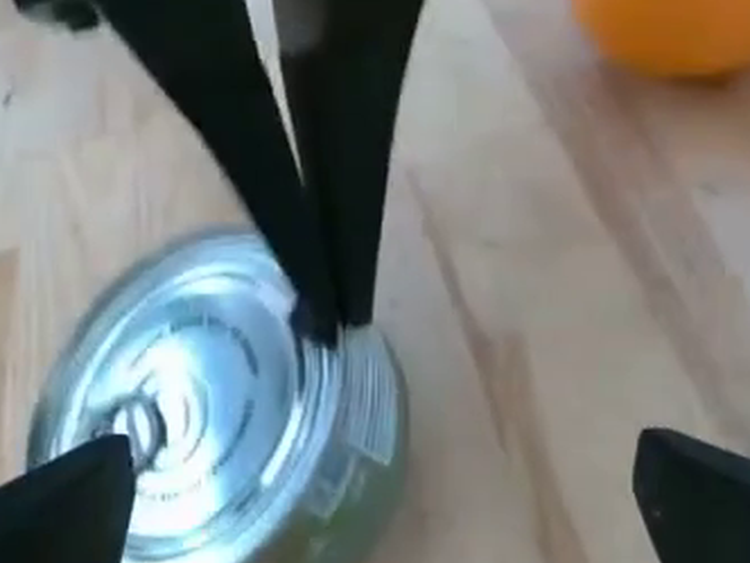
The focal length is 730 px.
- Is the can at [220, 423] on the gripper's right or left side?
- Left, as far as I can tell.
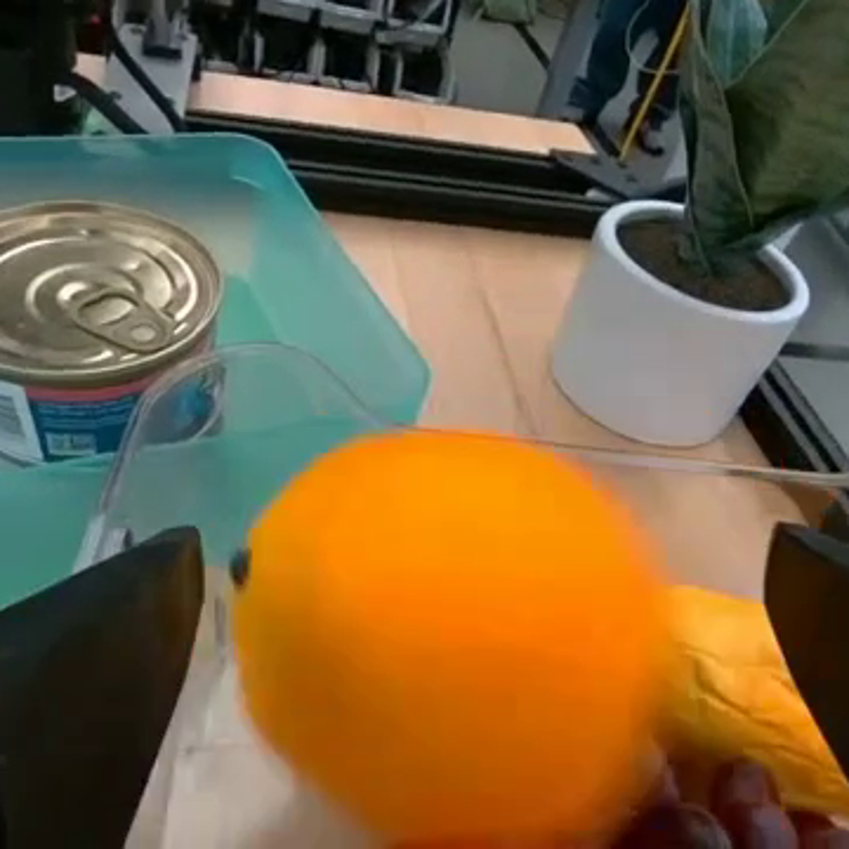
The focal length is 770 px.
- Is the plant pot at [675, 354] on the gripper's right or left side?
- Right, as far as I can tell.
